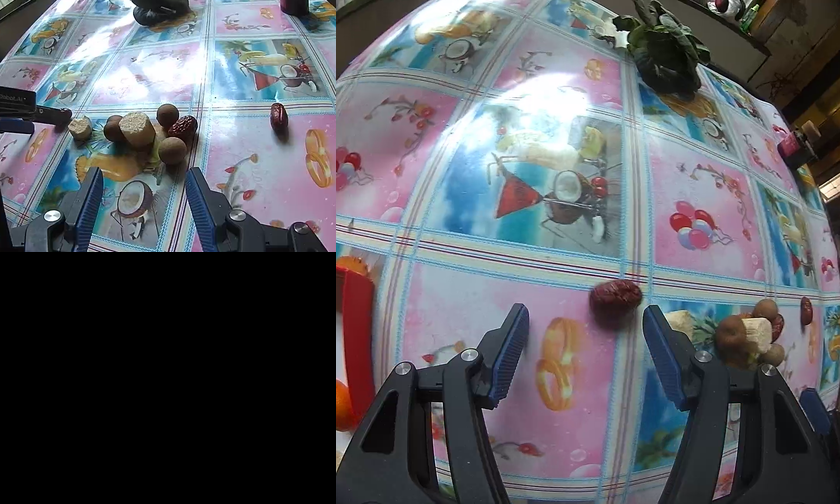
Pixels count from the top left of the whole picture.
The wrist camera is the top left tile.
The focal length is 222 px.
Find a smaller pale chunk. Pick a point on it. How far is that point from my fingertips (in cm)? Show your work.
Where the fingertips would meet: pixel (143, 178), depth ≈ 12.9 cm
Smaller pale chunk: pixel (80, 129), depth ≈ 23.5 cm
Ahead = object depth - fingertip depth = 23.5 - 12.9 = 10.6 cm
Right of the fingertips ≈ -6.7 cm
Down from the fingertips ≈ -2.4 cm
Total distance = √(ahead² + right² + down²) = √(10.6² + (-6.7)² + (-2.4)²) = 12.8 cm
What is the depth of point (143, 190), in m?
0.17
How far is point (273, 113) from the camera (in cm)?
16.7
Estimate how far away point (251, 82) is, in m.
0.22
